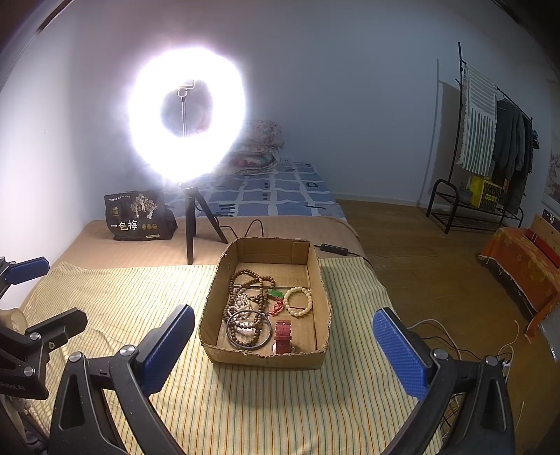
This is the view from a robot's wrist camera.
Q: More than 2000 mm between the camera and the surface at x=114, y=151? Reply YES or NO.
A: NO
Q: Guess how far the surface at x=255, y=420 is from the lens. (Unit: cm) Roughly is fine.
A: approx. 20 cm
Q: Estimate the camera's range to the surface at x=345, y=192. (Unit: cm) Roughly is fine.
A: approx. 180 cm
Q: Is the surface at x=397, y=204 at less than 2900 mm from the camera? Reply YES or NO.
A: YES
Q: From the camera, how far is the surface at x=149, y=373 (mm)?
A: approx. 59 mm
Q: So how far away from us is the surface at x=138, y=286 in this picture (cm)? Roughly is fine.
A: approx. 39 cm
